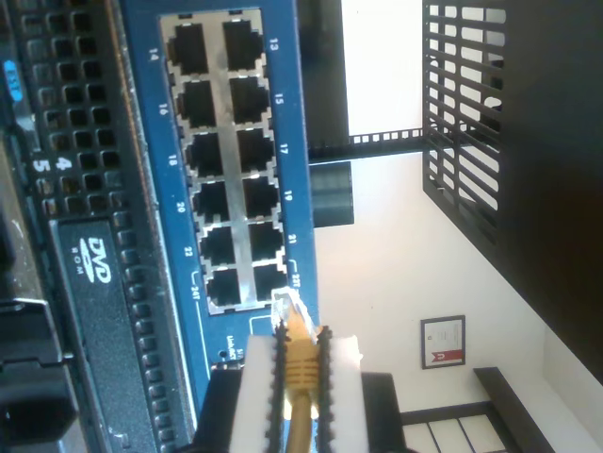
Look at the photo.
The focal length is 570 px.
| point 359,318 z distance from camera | 9.8 feet. |
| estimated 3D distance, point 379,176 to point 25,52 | 8.4 feet. |
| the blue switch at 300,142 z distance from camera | 0.5 feet. |
